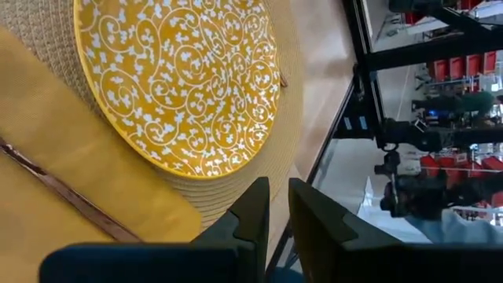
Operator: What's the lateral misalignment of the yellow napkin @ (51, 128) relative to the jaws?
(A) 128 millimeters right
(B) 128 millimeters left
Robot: B
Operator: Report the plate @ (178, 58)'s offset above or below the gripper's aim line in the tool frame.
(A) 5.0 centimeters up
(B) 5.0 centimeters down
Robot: A
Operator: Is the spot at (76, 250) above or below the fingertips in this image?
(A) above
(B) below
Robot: B
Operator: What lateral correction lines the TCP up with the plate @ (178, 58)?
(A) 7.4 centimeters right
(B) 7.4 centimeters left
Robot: B
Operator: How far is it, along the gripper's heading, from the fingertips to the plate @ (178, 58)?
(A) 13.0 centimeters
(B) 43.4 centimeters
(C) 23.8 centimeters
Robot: A
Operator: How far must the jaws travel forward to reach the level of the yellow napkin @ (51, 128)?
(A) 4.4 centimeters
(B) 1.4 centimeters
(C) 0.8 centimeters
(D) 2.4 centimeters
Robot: A
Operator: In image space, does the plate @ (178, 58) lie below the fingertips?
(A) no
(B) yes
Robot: A
